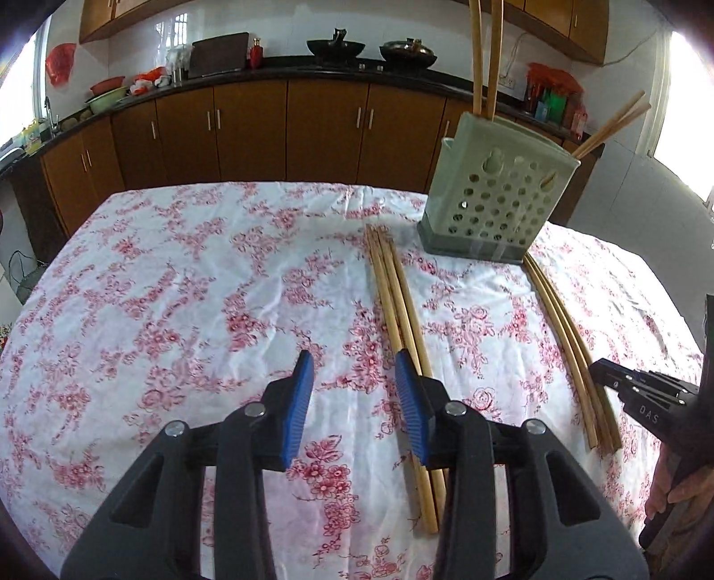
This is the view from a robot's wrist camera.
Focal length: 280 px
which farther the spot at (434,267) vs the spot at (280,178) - the spot at (280,178)
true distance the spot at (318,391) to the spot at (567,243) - 45 cm
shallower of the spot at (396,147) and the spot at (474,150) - the spot at (474,150)
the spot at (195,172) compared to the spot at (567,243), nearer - the spot at (567,243)
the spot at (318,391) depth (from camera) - 16 cm
